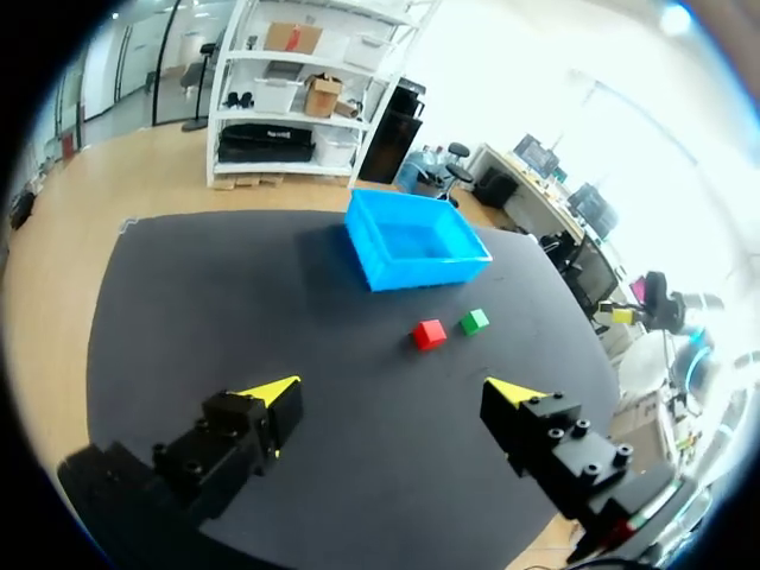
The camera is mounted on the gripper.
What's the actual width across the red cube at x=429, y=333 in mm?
40mm
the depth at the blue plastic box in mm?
475mm
